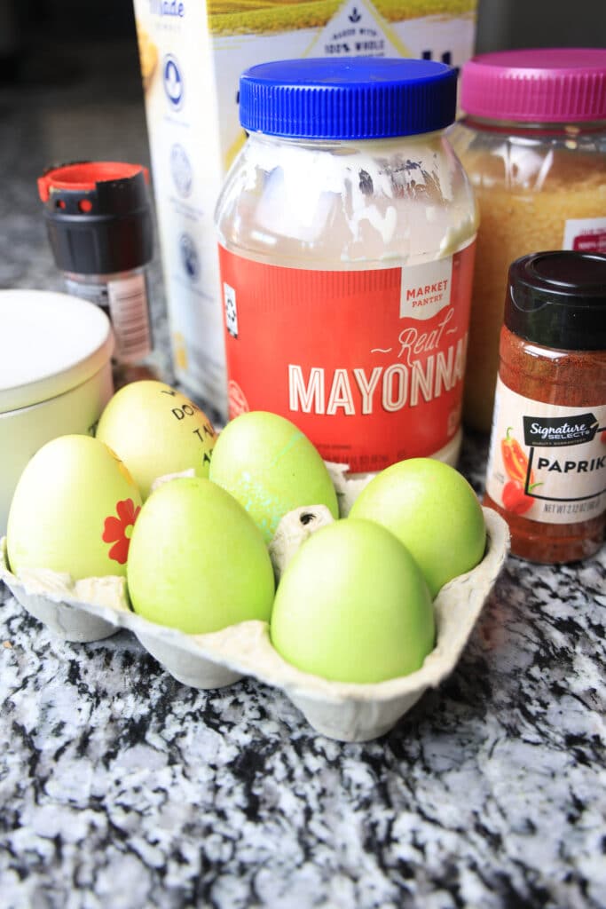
| length estimate for the blue plastic lid at (347,98) | 3 inches |
| farthest of the blue plastic lid at (347,98) and the pepper grinder | the pepper grinder |
| width (the egg with red flower sticker at (72,509)) | 2 inches |
